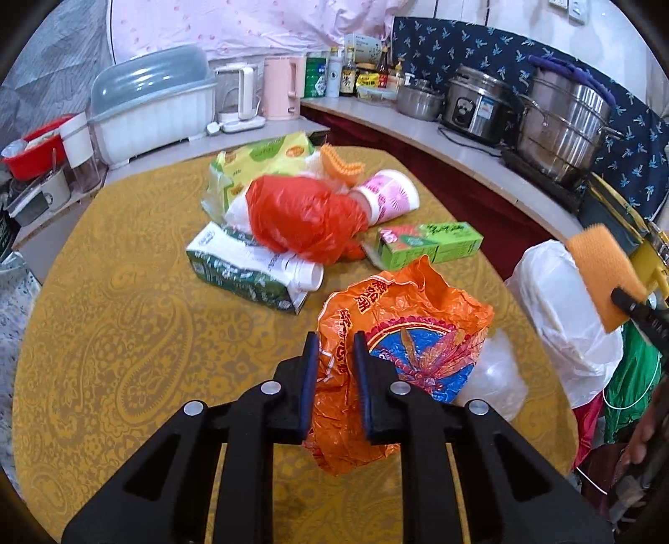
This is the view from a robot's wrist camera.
> Give an estimate of the distance between the yellow table located at (124, 293) and the red plastic bag located at (301, 217).
A) 12 cm
B) 23 cm
B)
> Camera-to-dish container located at (150, 105) range?
A) 43 cm
B) 63 cm
C) 92 cm
D) 136 cm
A)
> Ranking the crumpled orange snack bag located at (402, 330) and the yellow table located at (124, 293) by distance from the camera, which comes out farther?
A) the yellow table
B) the crumpled orange snack bag
A)
> camera to the spot at (508, 334) distance pls
A) 2 cm
B) 11 cm
C) 23 cm
D) 5 cm
C)
> Looking from the camera, how much further away is the pink kettle located at (280, 87) than the red plastic bag located at (301, 217)?
A) 52 cm
B) 28 cm
A)
> I need to know: is the green box located at (430, 245) over 40 cm from the camera?
A) Yes
B) No
B)
> Estimate the distance between the camera and the green-yellow packet located at (259, 159).
A) 17 cm
B) 55 cm
C) 30 cm
C)
